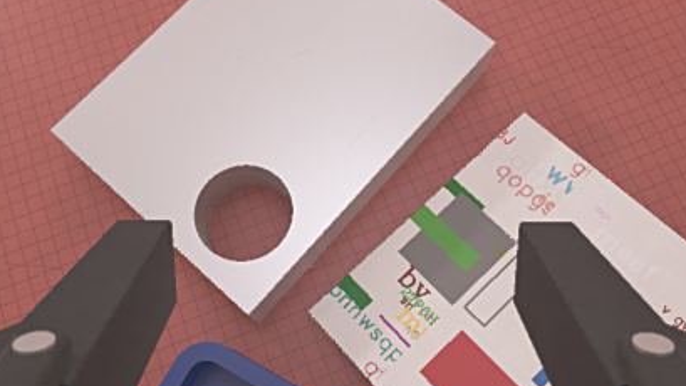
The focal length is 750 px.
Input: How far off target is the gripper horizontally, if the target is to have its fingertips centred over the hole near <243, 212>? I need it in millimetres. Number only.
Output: 87
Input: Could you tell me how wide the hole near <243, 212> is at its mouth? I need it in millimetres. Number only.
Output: 49
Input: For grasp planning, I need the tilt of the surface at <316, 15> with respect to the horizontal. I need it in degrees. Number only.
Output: 0
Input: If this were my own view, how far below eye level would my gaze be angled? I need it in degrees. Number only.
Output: 74
